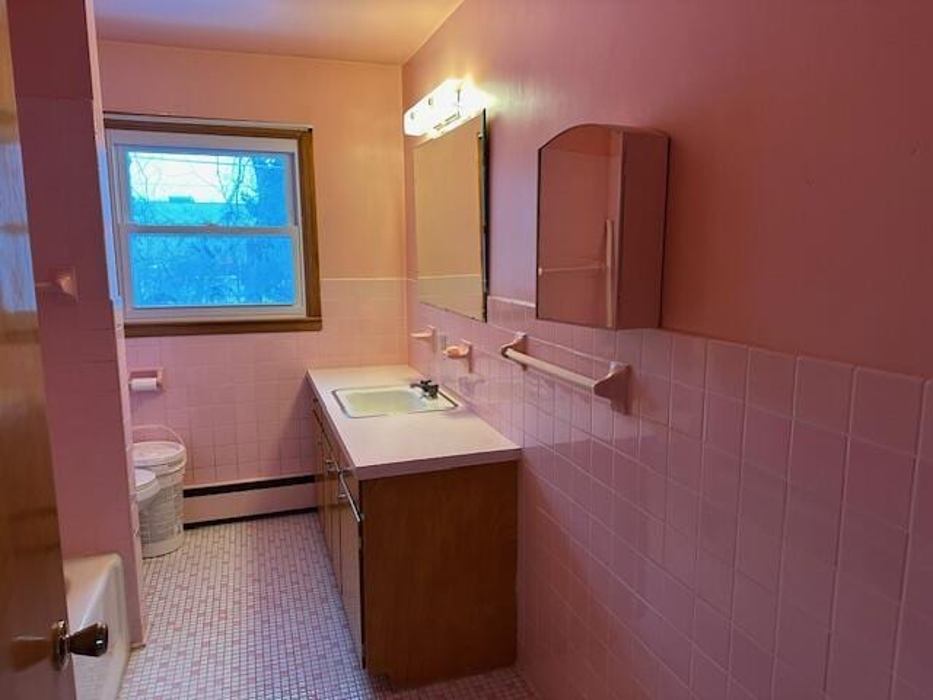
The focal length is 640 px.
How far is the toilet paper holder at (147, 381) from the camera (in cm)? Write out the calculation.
Edge pixels: (128, 381), (163, 381)
Real size ≈ 17.6 cm
Size in the image = 163 − 128 = 35 px
Distance = focal length × real size / size in the image = 640 × 17.6 / 35 = 321.8 cm
